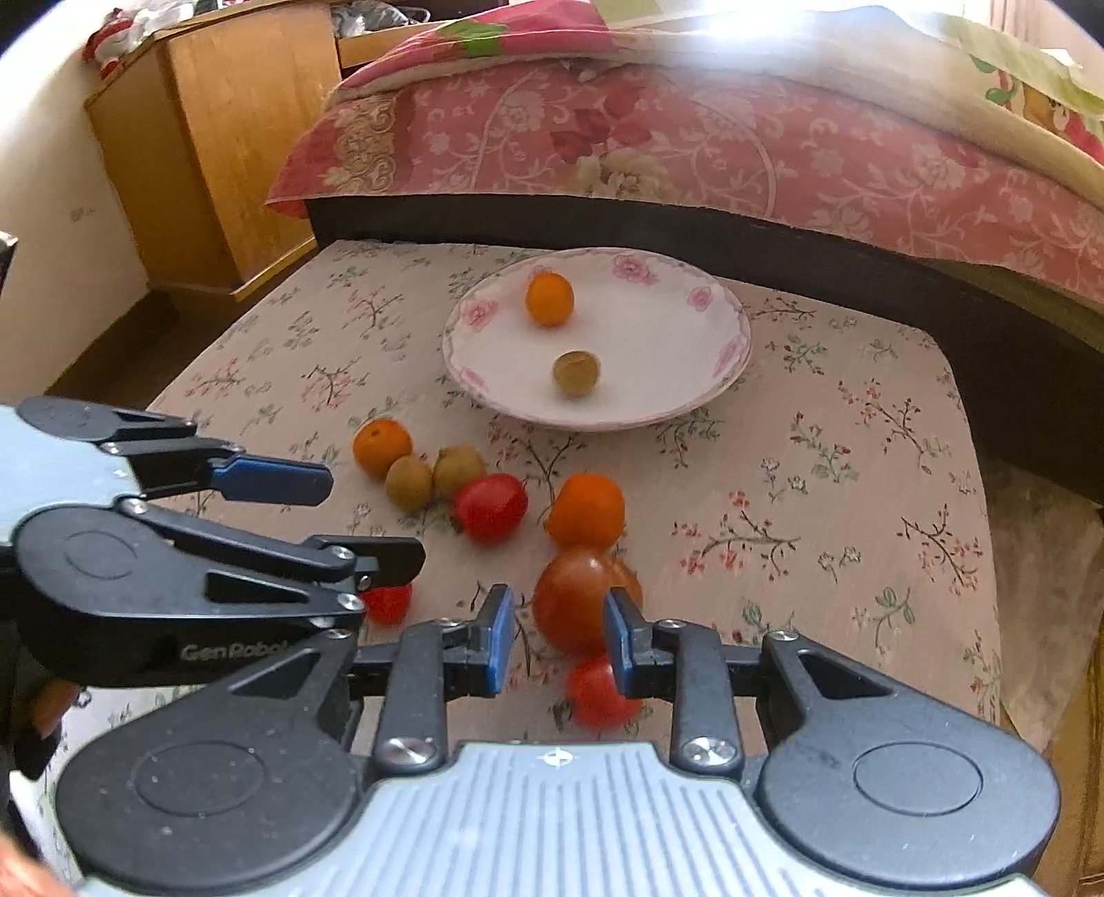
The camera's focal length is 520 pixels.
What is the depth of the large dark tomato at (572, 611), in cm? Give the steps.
Actual span ≈ 4.1 cm
Endpoints: (548, 641), (616, 559)
Span in pixels = √((616 − 548)² + (641 − 559)²) = 107 px
Distance = focal length × actual span / span in pixels = 520 × 4.1 / 107 = 19.9 cm
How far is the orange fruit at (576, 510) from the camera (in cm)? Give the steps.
Actual span ≈ 3.2 cm
Endpoints: (550, 510), (624, 512)
Span in pixels = √((624 − 550)² + (512 − 510)²) = 74 px
Distance = focal length × actual span / span in pixels = 520 × 3.2 / 74 = 22.5 cm
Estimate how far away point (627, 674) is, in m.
0.096
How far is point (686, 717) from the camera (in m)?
0.065
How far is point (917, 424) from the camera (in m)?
0.260
